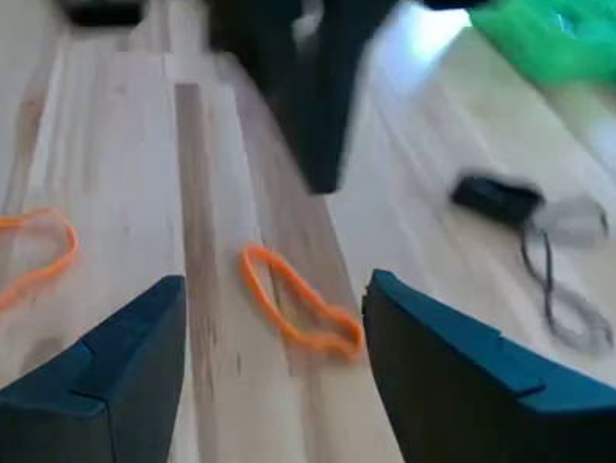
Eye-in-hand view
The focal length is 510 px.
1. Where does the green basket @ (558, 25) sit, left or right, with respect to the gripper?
right
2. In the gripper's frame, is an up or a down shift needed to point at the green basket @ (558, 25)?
up
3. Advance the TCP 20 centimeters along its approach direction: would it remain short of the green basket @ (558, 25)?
yes
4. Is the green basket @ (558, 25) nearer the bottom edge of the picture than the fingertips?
no
